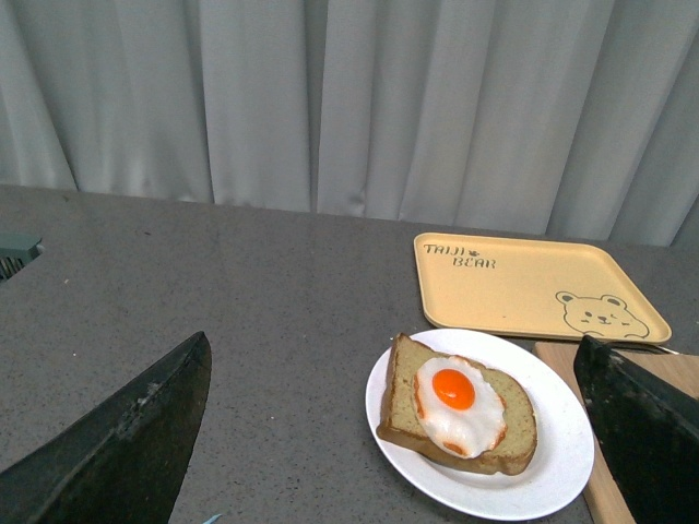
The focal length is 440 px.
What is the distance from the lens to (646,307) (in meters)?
0.584

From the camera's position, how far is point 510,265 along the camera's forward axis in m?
0.662

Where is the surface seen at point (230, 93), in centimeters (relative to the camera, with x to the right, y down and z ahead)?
(-18.0, -26.8, 66.3)

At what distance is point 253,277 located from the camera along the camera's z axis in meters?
0.594

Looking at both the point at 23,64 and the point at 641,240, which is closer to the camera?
the point at 23,64

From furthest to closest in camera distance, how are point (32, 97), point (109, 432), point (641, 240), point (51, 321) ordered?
point (641, 240) > point (32, 97) > point (51, 321) > point (109, 432)

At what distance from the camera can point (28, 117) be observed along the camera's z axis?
708 millimetres

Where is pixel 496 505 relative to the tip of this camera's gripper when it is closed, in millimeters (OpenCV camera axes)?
(101, 161, 224)

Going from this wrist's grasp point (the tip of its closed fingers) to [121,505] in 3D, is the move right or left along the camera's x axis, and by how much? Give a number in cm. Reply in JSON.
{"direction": "left", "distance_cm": 4.5}

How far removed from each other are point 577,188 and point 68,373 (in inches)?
29.85

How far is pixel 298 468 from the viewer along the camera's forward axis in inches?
14.39

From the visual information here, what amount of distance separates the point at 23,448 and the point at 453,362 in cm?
37.8

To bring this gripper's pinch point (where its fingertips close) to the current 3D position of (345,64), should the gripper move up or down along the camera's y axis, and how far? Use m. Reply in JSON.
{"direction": "up", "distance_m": 0.308}

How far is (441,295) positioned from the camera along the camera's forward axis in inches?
23.01

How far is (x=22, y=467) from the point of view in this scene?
6.0 cm

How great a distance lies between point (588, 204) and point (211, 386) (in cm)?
65.0

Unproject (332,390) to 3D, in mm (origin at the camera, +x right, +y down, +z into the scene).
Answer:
(-16, 123, 439)

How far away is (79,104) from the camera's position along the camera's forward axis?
710mm

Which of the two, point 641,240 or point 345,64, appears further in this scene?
point 641,240

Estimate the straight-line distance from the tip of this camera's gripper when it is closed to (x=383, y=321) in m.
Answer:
0.437

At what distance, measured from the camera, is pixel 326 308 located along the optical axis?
54.9 cm

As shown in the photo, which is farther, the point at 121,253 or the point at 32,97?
the point at 32,97

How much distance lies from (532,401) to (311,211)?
48.9 centimetres

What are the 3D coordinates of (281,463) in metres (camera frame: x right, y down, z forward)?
(-0.057, 0.165, 0.368)

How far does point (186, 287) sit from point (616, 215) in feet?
2.273

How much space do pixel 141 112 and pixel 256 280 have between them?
0.340m

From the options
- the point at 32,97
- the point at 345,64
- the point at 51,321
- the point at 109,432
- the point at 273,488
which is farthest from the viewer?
the point at 32,97
